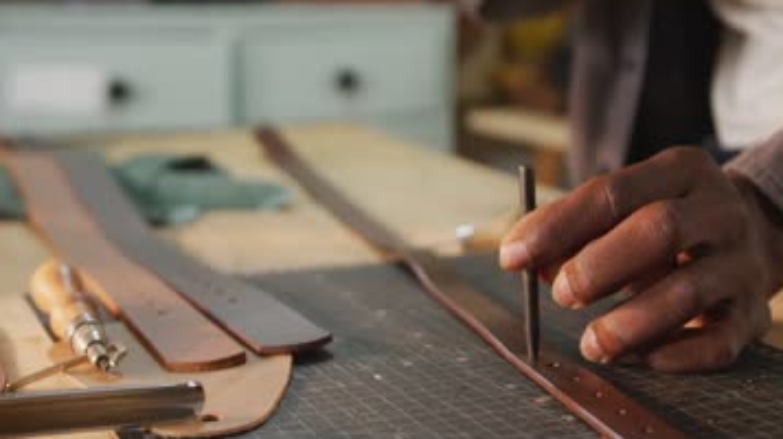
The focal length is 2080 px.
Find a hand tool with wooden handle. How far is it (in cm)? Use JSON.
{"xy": [73, 314], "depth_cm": 149.8}
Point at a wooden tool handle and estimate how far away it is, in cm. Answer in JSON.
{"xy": [60, 295], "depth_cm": 155.7}
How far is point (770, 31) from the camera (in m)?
2.077
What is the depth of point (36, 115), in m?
3.235
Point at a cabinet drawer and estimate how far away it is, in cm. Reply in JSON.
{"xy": [345, 71], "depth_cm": 357.8}
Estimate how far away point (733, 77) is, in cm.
215.3
